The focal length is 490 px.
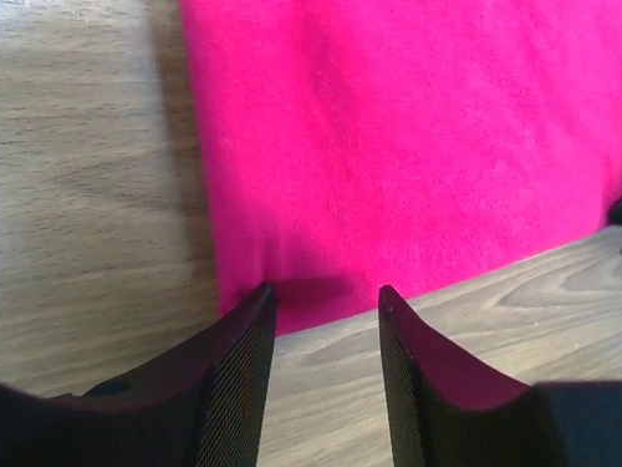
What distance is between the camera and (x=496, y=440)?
0.042 m

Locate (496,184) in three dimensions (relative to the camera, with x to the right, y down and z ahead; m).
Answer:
(0.071, -0.019, 0.181)

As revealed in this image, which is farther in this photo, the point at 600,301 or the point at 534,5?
the point at 600,301

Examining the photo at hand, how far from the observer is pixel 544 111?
0.595 ft

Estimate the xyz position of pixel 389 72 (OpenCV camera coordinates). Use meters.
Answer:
(0.024, -0.049, 0.147)

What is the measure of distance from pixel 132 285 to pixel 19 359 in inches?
1.26

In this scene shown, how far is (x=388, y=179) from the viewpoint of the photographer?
0.159m

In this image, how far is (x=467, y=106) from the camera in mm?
164

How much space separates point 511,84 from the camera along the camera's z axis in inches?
6.68

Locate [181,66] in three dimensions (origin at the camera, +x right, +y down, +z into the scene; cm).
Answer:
(-3.3, -4.2, 12.6)

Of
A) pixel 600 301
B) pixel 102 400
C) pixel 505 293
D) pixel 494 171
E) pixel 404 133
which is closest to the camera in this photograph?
pixel 102 400

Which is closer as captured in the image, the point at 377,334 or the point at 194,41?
the point at 194,41

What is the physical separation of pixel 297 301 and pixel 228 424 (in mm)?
69

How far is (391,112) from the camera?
0.499 feet

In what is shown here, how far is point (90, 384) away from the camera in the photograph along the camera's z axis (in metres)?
0.138

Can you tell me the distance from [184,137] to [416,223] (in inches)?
3.24

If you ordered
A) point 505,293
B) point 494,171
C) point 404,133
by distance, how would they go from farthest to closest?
point 505,293
point 494,171
point 404,133

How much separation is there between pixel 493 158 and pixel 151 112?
0.120 meters

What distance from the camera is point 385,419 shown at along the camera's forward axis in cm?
20.1

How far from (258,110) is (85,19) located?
4.4cm

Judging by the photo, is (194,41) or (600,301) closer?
(194,41)

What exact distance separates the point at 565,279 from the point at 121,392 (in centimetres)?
22.7

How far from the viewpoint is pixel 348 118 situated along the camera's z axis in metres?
0.146
